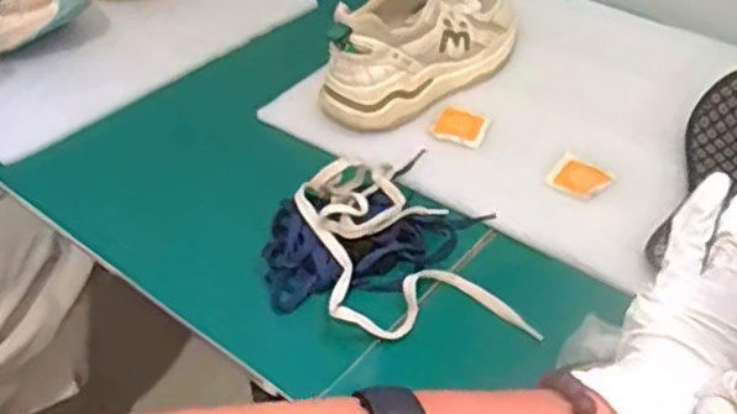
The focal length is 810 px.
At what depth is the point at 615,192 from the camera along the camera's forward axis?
2.149ft

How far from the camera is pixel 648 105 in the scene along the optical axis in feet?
2.42

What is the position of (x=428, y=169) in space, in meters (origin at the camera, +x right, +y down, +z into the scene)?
(0.051, -0.031, 0.672)

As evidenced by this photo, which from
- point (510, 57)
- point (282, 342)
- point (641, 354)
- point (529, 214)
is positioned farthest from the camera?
point (510, 57)

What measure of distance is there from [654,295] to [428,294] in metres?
0.22

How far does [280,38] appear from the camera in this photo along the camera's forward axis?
877mm

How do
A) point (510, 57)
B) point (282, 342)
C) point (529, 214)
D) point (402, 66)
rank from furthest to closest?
point (510, 57)
point (402, 66)
point (529, 214)
point (282, 342)

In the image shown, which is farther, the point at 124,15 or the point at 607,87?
the point at 124,15

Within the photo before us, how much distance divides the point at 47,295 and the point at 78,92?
0.23 meters

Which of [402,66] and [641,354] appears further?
[402,66]

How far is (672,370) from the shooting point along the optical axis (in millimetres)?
353

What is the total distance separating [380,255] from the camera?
0.60 m

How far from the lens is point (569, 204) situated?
25.33 inches

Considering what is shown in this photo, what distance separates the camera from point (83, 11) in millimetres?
838

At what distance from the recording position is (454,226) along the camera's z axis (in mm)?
625

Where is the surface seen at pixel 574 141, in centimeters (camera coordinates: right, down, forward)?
(18.4, -5.8, 70.6)

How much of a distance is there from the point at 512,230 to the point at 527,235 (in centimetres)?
1.2

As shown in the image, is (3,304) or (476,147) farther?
(3,304)

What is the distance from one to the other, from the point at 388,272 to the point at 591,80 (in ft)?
1.05

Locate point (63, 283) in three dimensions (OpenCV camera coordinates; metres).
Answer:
(-0.335, 0.084, 0.929)

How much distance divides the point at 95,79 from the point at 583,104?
0.49 m

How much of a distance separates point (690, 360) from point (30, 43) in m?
0.70

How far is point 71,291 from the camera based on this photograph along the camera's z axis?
94.0cm
